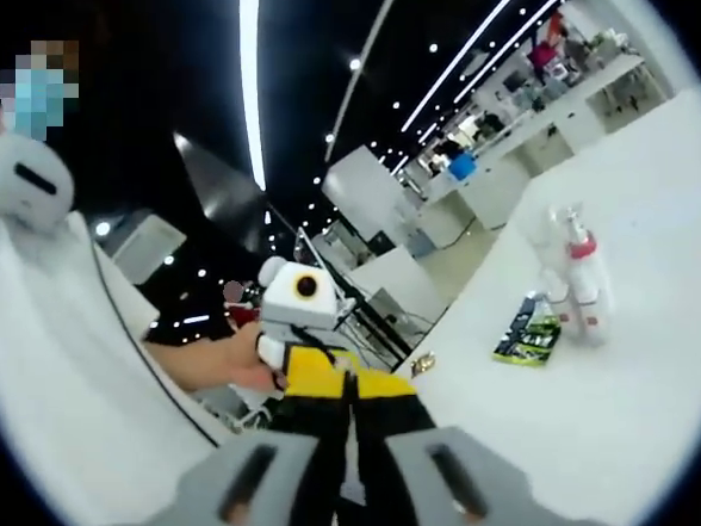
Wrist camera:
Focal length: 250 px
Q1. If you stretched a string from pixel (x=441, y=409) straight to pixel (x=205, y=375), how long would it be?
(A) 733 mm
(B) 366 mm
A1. B

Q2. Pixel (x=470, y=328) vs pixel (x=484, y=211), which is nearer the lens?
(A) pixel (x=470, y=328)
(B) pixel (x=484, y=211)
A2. A

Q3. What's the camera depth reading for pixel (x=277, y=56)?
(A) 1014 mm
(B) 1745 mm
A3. B

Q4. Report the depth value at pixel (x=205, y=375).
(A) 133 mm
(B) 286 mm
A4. B

